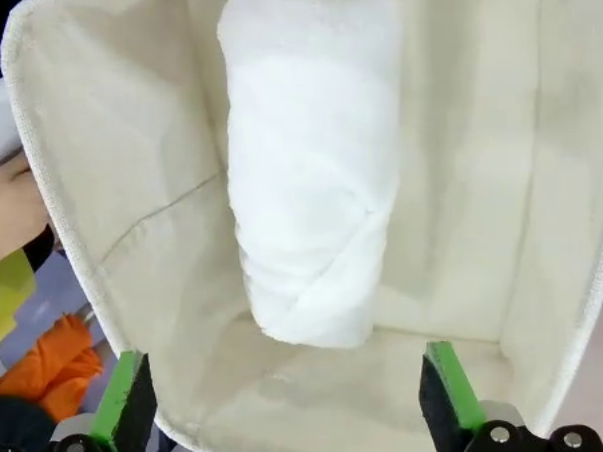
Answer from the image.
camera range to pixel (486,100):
24.2 centimeters.
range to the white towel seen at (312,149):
21.4 centimeters.
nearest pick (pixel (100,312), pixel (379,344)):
Pixel (100,312).
